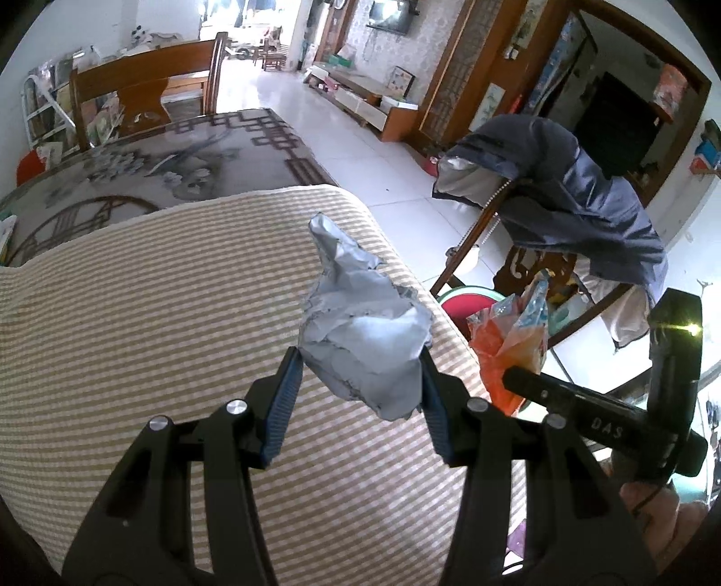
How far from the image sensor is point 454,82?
179.0 centimetres

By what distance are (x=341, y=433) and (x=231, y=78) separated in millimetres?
4480

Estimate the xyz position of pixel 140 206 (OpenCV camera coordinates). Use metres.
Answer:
(-0.311, -0.109, 0.294)

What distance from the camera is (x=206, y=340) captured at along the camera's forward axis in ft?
0.738

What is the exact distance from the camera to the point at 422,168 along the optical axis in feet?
7.201

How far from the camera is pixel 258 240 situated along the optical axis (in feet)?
1.015

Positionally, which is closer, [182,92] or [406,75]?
[182,92]

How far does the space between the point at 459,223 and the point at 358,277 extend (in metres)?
1.910

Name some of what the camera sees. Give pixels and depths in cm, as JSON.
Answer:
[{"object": "striped cloth", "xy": [158, 315], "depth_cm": 22.2}, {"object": "snack bag", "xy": [514, 328], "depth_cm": 17.0}, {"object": "red bin", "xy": [464, 301], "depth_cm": 48.0}]

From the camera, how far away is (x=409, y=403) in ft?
0.305

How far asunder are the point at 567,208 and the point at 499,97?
184.5 centimetres

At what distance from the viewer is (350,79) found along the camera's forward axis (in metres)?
2.444

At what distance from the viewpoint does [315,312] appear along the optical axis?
0.110 m

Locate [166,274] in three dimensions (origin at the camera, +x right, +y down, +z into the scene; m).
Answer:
(-0.209, -0.009, 0.250)

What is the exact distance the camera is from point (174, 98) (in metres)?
1.259

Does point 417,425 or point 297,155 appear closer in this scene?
point 417,425

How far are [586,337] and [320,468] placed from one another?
83.57 inches

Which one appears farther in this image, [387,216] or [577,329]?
[387,216]
